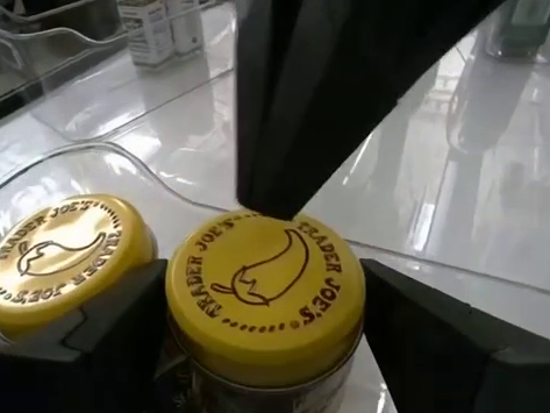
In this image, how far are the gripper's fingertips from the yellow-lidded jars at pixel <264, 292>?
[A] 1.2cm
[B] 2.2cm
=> [B]
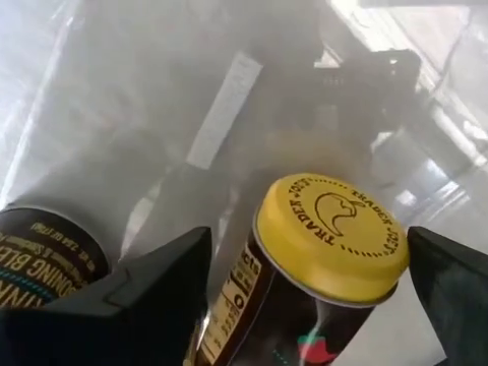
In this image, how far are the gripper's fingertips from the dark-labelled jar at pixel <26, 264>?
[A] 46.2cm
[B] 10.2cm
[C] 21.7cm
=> [B]
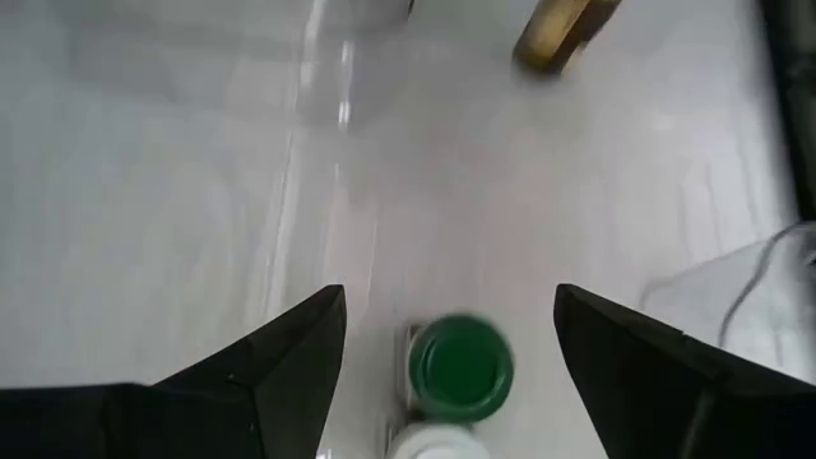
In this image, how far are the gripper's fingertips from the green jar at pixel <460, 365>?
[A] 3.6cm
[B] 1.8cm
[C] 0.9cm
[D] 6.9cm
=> [D]
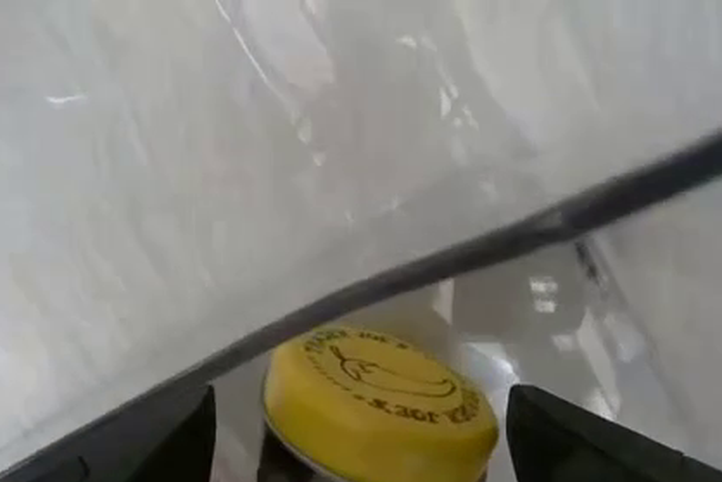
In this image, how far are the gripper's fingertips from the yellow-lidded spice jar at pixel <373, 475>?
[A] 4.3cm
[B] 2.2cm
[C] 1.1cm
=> [B]
